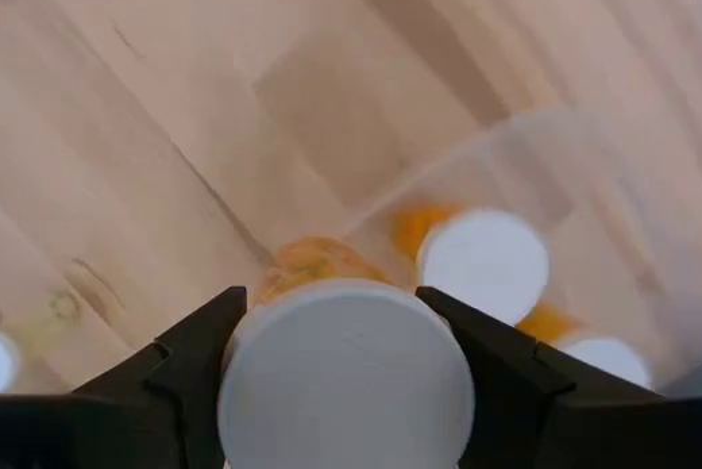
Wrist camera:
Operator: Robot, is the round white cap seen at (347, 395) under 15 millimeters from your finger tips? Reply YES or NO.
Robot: NO
